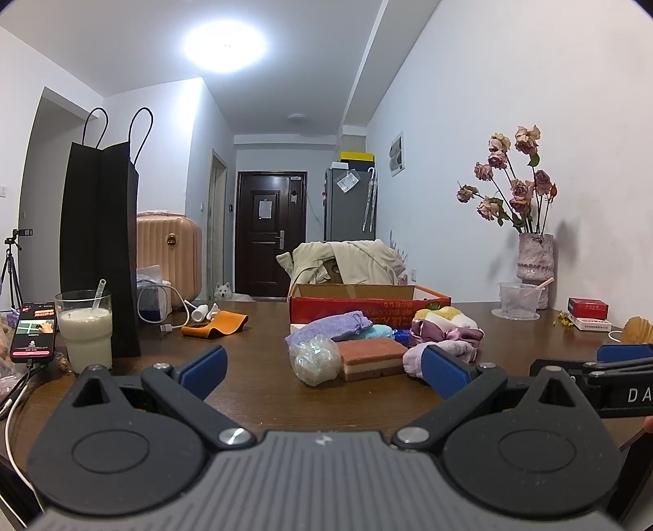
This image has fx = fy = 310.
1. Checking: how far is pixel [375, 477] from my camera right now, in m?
about 0.046 metres
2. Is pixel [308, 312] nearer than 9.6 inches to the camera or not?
nope
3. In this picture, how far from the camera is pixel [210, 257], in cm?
about 400.9 centimetres
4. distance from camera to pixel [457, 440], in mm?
about 54 millimetres
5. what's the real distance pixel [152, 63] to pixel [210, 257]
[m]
about 2.664 metres
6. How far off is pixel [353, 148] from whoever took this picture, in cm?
about 392.9 centimetres
